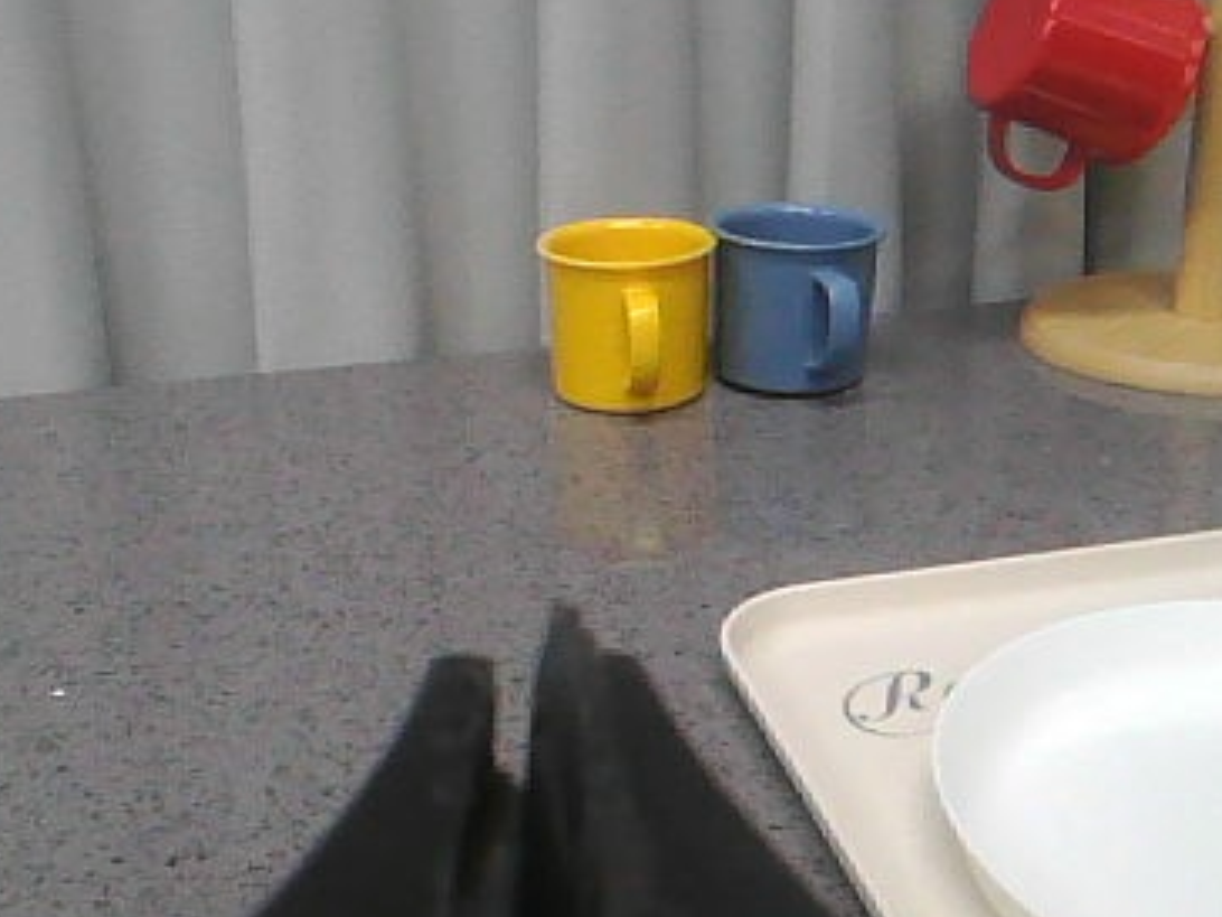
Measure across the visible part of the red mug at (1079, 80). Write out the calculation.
True span ≈ 9.0 cm
Opposite edges: (972, 50), (1182, 109)
Apparent span = sqrt((1182 - 972)^2 + (109 - 50)^2) = 218 px
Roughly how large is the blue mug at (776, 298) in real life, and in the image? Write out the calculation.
True span ≈ 6.7 cm
Opposite edges: (716, 298), (871, 298)
Apparent span = 871 - 716 = 155 px
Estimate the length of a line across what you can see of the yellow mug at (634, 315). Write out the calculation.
True span ≈ 6.5 cm
Opposite edges: (552, 315), (706, 315)
Apparent span = 706 - 552 = 154 px
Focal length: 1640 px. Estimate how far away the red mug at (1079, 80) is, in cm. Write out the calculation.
Distance = focal length * true span / apparent span = 1640 * 9.0 / 218 = 67.7 cm
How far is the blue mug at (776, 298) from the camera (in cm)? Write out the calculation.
Distance = focal length * true span / apparent span = 1640 * 6.7 / 155 = 70.9 cm
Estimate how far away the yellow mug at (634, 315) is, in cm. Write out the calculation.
Distance = focal length * true span / apparent span = 1640 * 6.5 / 154 = 69.2 cm
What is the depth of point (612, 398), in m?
0.69
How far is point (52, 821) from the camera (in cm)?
42.8
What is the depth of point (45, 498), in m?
0.63
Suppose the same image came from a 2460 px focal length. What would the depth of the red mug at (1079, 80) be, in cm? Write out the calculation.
Distance = focal length * true span / apparent span = 2460 * 9.0 / 218 = 101.6 cm
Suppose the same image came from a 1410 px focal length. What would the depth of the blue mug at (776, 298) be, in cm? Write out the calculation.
Distance = focal length * true span / apparent span = 1410 * 6.7 / 155 = 60.9 cm
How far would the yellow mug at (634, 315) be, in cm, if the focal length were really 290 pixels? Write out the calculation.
Distance = focal length * true span / apparent span = 290 * 6.5 / 154 = 12.2 cm
